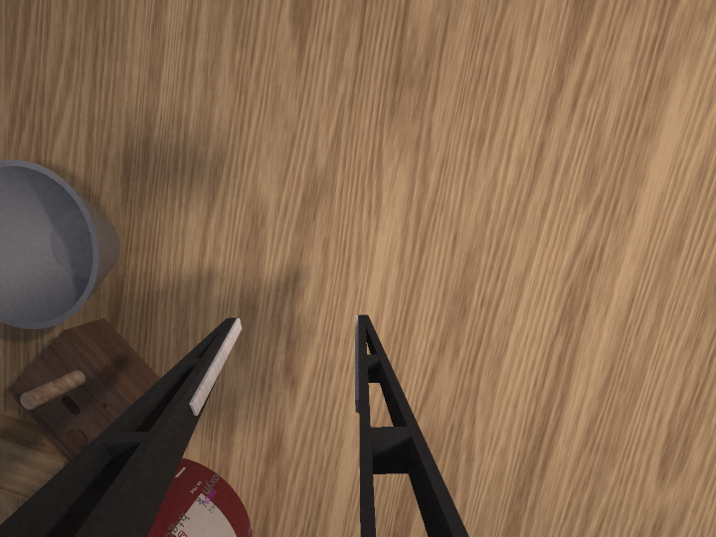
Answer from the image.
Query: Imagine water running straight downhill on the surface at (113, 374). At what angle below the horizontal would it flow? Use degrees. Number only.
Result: 89
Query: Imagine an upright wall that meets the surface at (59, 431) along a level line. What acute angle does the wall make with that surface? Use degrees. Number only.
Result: 90
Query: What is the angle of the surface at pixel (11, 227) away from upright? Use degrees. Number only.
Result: 31
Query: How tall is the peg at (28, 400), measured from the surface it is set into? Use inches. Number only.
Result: 1.1
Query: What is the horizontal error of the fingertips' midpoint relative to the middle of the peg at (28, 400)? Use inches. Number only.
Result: 6.7
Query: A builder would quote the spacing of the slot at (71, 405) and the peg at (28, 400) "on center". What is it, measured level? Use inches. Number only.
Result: 0.8
